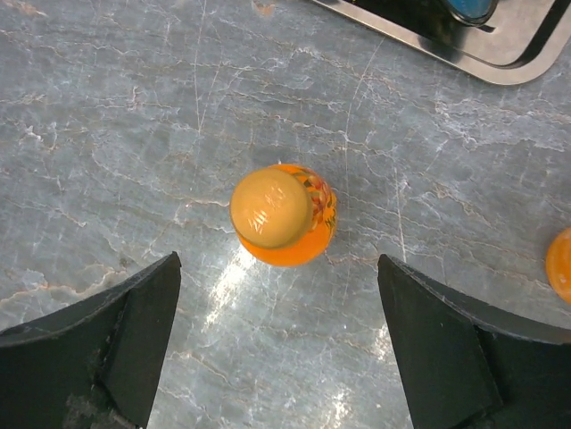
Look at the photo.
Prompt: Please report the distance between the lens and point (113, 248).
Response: Around 30.6 centimetres

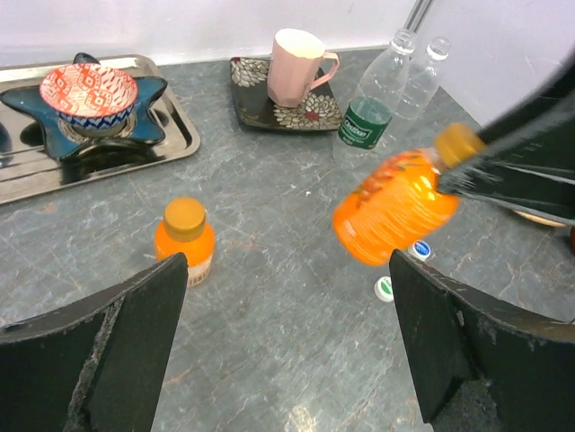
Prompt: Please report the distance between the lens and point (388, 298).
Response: Around 47.0 centimetres

